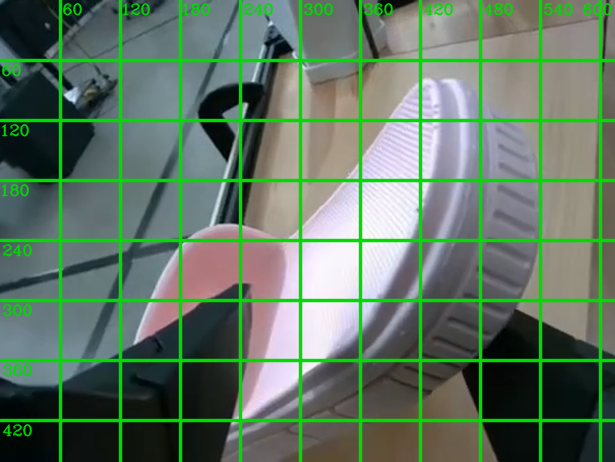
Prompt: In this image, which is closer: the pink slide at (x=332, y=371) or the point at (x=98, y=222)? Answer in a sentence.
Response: Between the pink slide at (x=332, y=371) and the point at (x=98, y=222), the one more in the foreground is the pink slide at (x=332, y=371).

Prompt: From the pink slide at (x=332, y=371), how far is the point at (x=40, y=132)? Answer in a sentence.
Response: In the real scene, the pink slide at (x=332, y=371) and the point at (x=40, y=132) are separated by 11.5 ft, point to point.

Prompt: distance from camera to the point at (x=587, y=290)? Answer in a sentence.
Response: The picture puts the point at (x=587, y=290) at a depth of 0.8 ft.

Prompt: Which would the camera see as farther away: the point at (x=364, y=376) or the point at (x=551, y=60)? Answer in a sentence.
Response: Between the point at (x=364, y=376) and the point at (x=551, y=60), the greater distance from the camera belongs to the point at (x=551, y=60).

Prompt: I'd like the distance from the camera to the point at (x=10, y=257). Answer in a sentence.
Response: From the viewpoint of this photo, the point at (x=10, y=257) is 8.7 ft away.

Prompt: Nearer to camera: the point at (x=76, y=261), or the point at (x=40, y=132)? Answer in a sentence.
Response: For the point at (x=76, y=261) versus the point at (x=40, y=132), closer to the camera is the point at (x=76, y=261).

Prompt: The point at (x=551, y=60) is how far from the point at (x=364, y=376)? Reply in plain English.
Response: Straight-line distance, the point at (x=364, y=376) to the point at (x=551, y=60): 1.4 ft.

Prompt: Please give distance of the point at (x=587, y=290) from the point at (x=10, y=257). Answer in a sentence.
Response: The direct distance between the point at (x=587, y=290) and the point at (x=10, y=257) works out to 10.4 ft.

